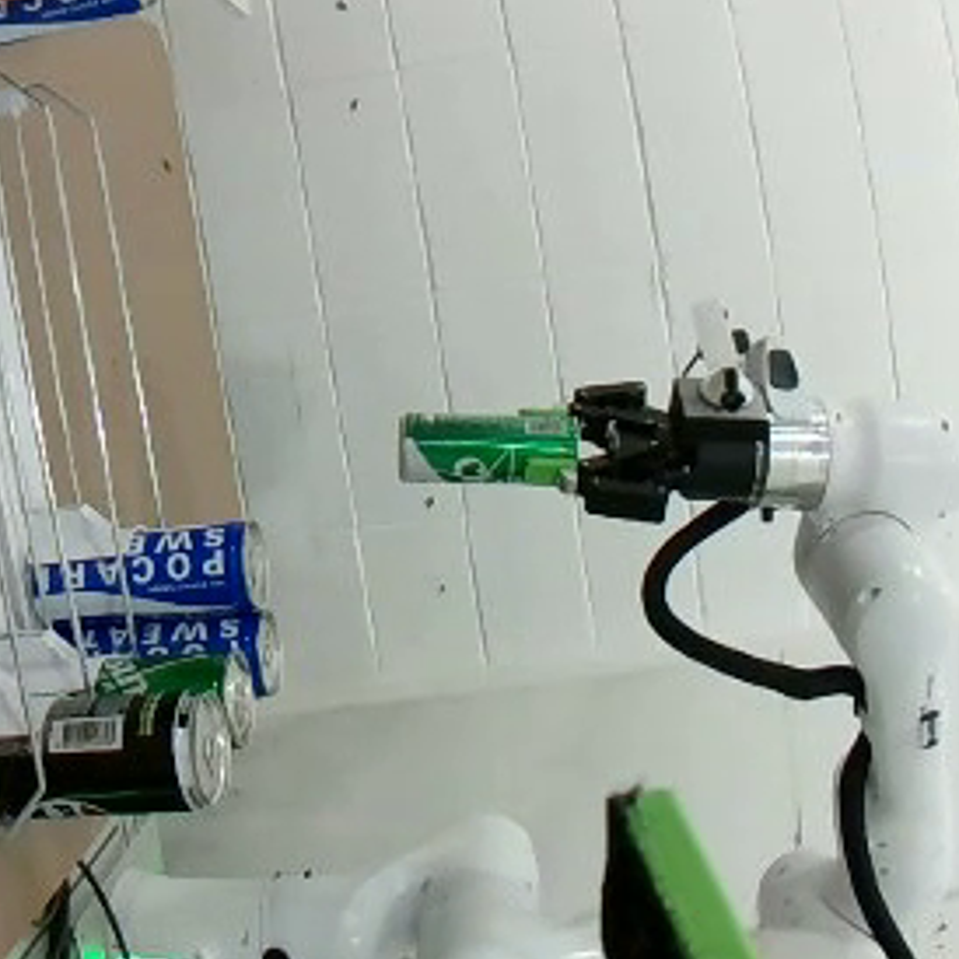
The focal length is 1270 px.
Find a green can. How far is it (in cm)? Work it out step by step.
Location: (484, 449)
Edges: (400, 449), (575, 449)
Apparent span = 575 - 400 = 175 px
Physical span ≈ 12.7 cm
Distance = focal length × physical span / apparent span = 1270 × 12.7 / 175 = 92.2 cm
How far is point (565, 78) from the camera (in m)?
1.984
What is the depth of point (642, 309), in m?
2.007
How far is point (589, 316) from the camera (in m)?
2.025
